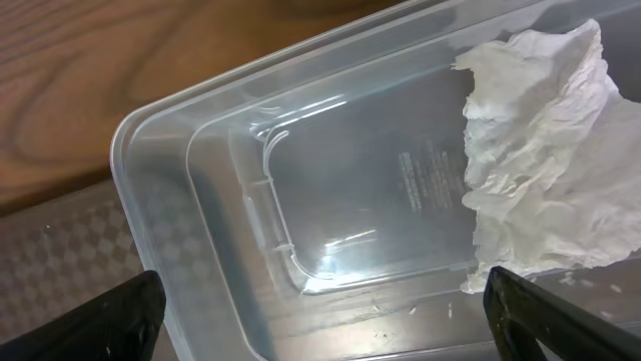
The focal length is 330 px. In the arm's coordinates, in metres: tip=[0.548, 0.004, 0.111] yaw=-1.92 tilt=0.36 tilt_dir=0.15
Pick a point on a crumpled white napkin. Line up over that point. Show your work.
Crumpled white napkin: pixel (541, 150)
Going straight down, the gripper lands at: (351, 213)
Gap right in the image ~ 0.091 m
Gap up in the image ~ 0.042 m
Image right, in the arm's axes = (cos(yaw), sin(yaw)) = (cos(-1.92), sin(-1.92)) = (-0.342, -0.940)
Image up, in the arm's axes = (-sin(yaw), cos(yaw)) = (0.940, -0.342)
Move = gap right * image right + gap up * image up = 0.091 * (-0.342, -0.940) + 0.042 * (0.940, -0.342) = (0.008, -0.100) m
Goal = tip + move = (0.548, 0.004) + (0.008, -0.100) = (0.556, -0.096) m
Distance to move = sqrt(0.008**2 + (-0.100)**2) = 0.100 m
Lined up before moving (within 0.02 m)? 0.100 >= 0.02, so no
